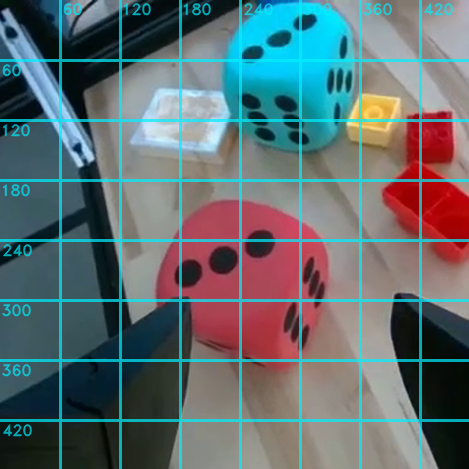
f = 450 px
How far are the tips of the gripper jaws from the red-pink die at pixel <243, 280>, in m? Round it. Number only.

0.13

